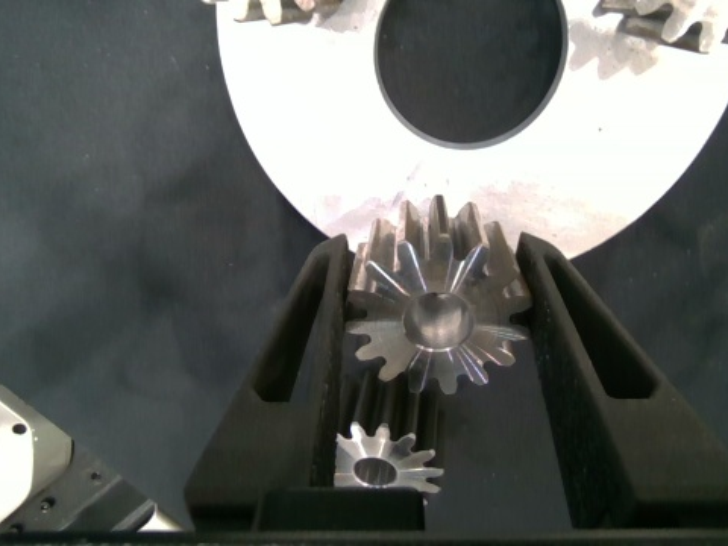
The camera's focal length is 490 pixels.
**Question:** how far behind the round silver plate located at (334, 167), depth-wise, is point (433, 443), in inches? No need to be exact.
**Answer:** About 1 in

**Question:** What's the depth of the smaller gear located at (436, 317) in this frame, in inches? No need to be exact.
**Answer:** About 4 in

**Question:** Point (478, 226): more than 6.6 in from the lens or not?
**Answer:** No

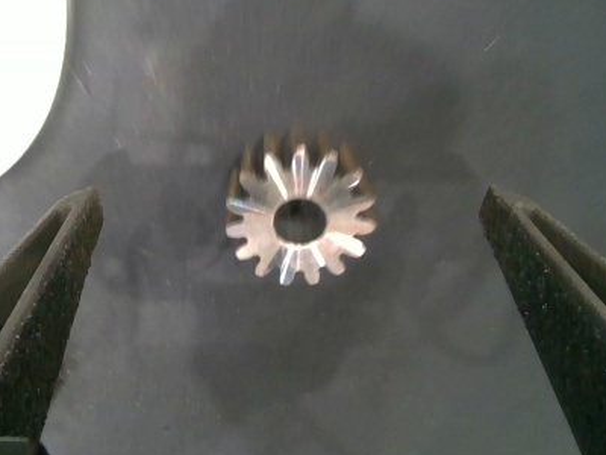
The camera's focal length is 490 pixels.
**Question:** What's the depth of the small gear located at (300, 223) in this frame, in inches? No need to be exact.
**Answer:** About 6 in

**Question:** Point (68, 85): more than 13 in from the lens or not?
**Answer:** No

